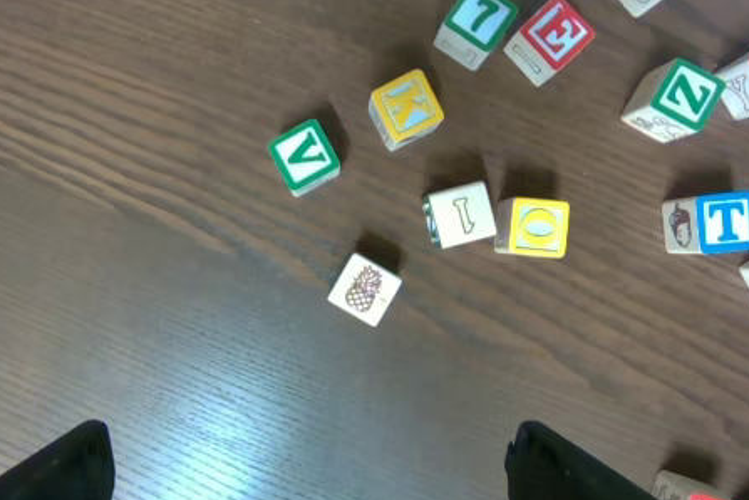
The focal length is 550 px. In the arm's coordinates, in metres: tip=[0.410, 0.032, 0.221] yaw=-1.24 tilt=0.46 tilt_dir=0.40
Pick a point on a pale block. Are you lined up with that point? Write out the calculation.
Pale block: pixel (366, 286)
Where the gripper would land: (315, 319)
Error right in the image ≈ 0.026 m
Error up in the image ≈ 0.022 m
Image right, in the arm's axes = (cos(yaw), sin(yaw)) = (cos(-1.24), sin(-1.24)) = (0.325, -0.946)
Image up, in the arm's axes = (-sin(yaw), cos(yaw)) = (0.946, 0.325)
Move = error right × image right + error up × image up = 0.026 × (0.325, -0.946) + 0.022 × (0.946, 0.325) = (0.029, -0.017) m
Goal = tip + move = (0.410, 0.032) + (0.029, -0.017) = (0.439, 0.015) m
Distance to move = √(0.029² + (-0.017)²) = 0.034 m
Lined up (within 0.02 m)? 0.034 ≥ 0.02, so no
